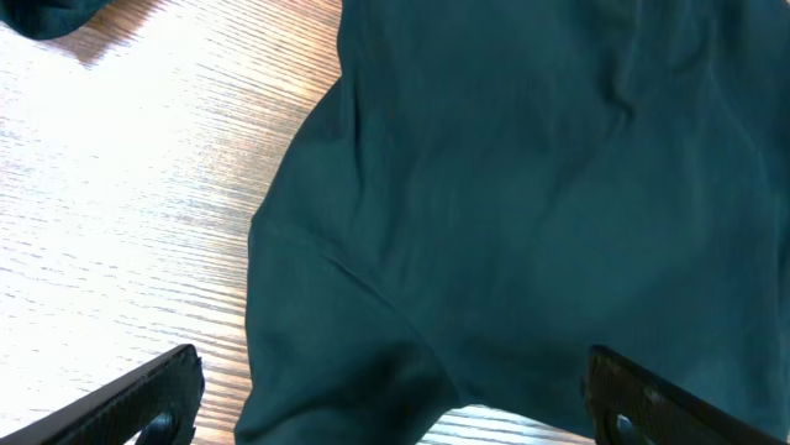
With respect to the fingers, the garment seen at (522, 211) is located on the right.
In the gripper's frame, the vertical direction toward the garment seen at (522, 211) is down.
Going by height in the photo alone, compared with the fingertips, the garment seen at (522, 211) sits higher.
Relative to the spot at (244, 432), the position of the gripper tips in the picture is higher.
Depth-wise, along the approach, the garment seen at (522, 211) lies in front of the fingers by 19.0 cm.
